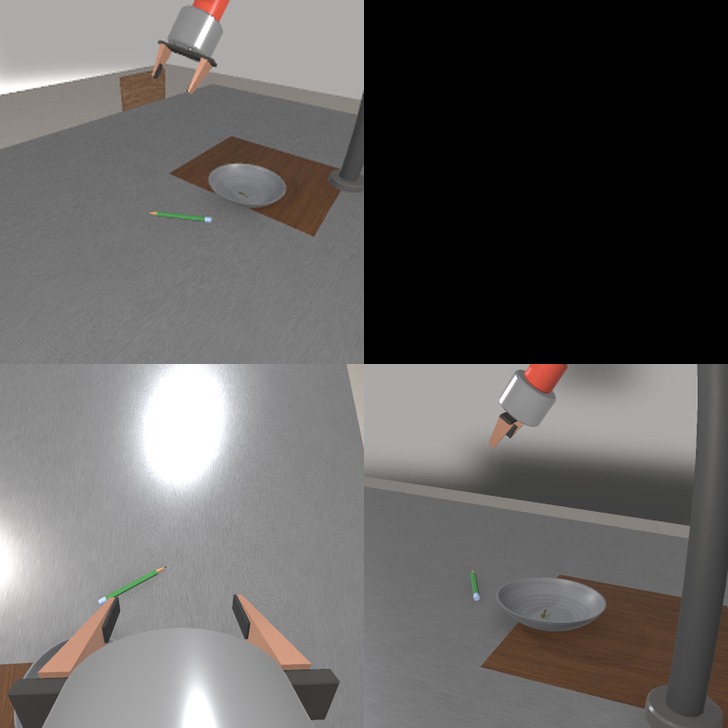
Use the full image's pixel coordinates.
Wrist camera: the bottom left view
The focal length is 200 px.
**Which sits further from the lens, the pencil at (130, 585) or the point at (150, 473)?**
The point at (150, 473).

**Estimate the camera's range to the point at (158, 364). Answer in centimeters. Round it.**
54 centimeters.

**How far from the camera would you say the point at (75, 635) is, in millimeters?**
97 millimeters.

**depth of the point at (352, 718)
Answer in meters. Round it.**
0.43 meters.

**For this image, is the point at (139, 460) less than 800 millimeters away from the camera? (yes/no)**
Yes.

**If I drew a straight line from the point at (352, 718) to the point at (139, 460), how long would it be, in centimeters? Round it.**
73 centimeters.

